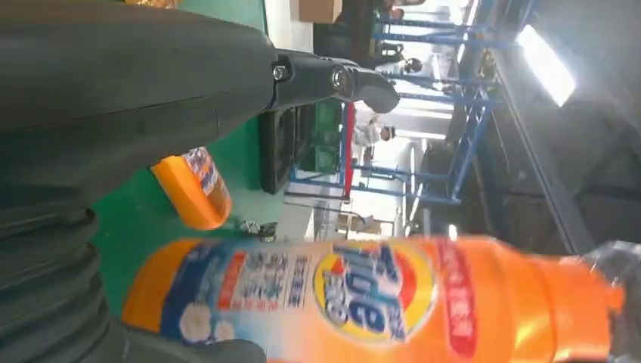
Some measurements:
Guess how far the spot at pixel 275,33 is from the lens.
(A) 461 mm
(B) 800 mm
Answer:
B
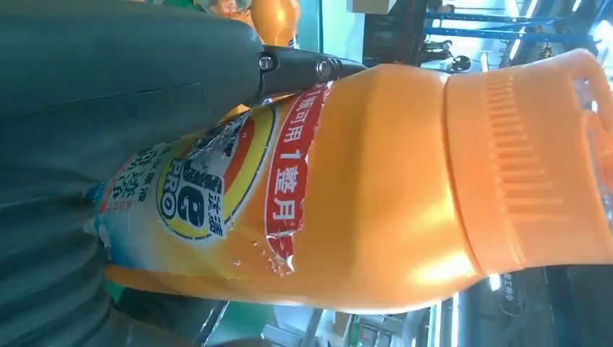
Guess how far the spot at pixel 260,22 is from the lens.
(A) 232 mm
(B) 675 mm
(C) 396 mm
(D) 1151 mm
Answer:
C
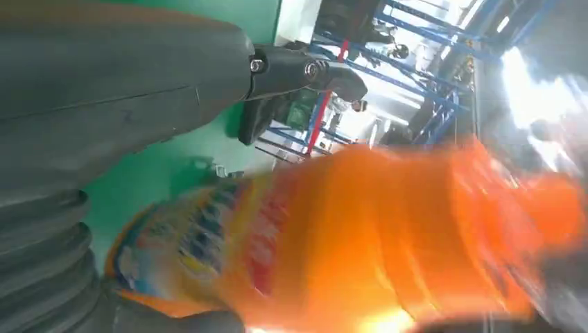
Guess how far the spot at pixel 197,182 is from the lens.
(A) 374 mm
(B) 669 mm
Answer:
B
